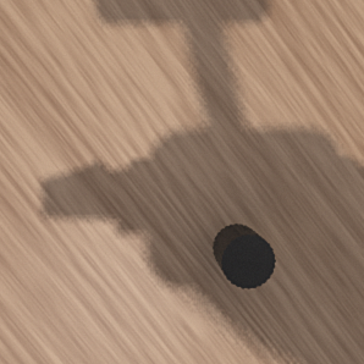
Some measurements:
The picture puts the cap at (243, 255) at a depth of 17.0 cm.
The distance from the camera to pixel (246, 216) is 19.5 cm.
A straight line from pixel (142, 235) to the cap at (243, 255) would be 4.4 cm long.
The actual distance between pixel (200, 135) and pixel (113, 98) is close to 3.8 cm.
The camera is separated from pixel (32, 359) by 19.4 cm.
